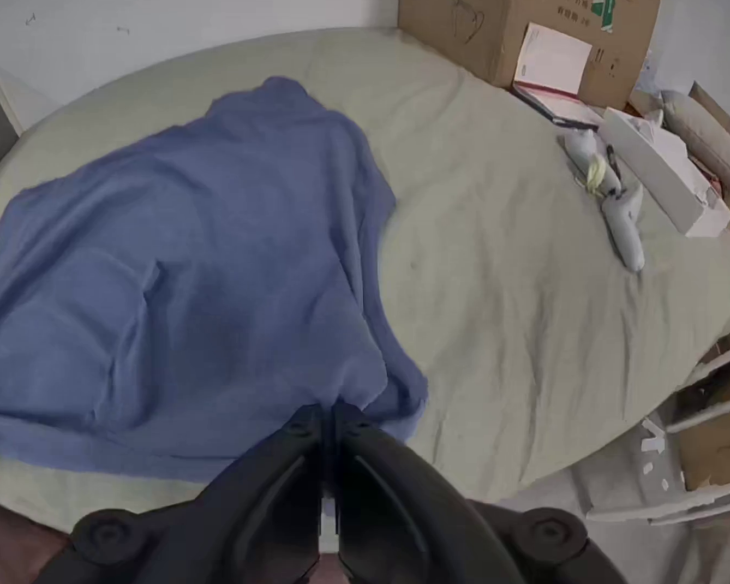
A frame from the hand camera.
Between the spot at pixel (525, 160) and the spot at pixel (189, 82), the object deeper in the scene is the spot at pixel (189, 82).
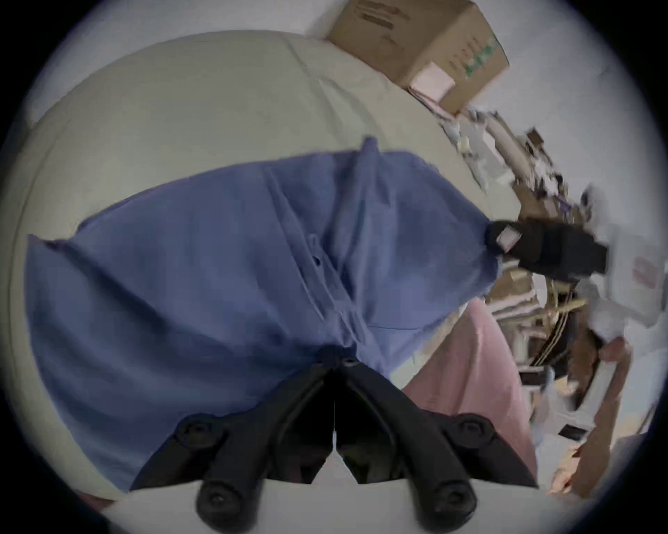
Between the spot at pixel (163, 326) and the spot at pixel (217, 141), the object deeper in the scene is the spot at pixel (217, 141).
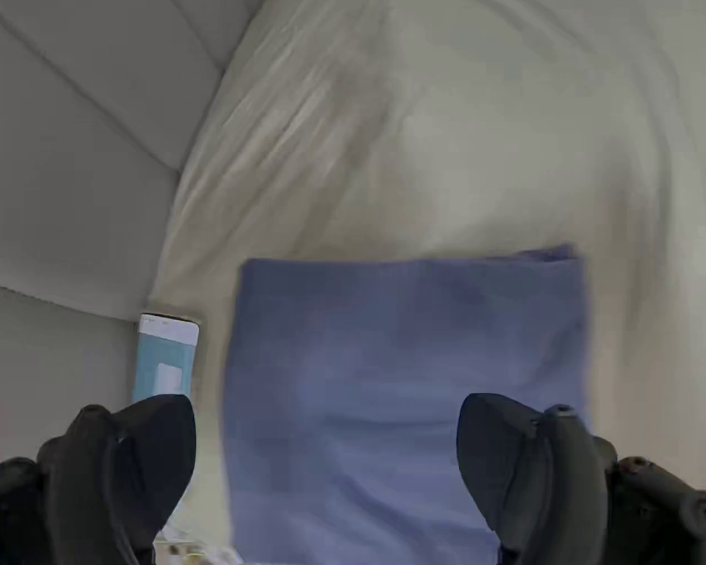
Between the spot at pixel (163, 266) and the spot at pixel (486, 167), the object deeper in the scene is the spot at pixel (163, 266).
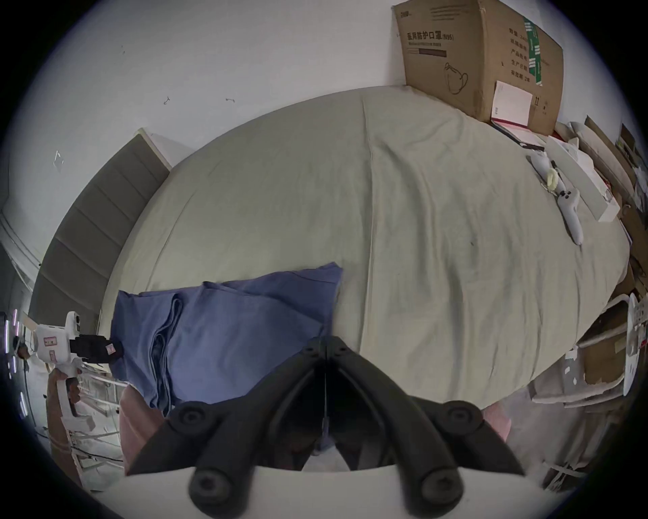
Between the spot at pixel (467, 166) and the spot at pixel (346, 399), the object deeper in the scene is the spot at pixel (467, 166).
